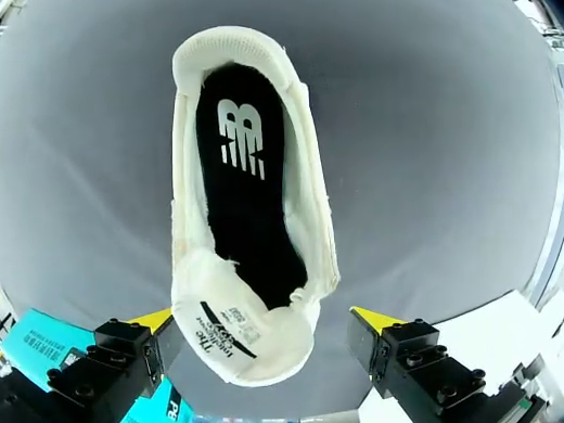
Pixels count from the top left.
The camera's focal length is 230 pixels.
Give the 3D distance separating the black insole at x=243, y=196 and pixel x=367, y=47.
17.9 centimeters
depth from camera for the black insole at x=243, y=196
16.6 centimeters
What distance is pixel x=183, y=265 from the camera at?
9.2 centimeters
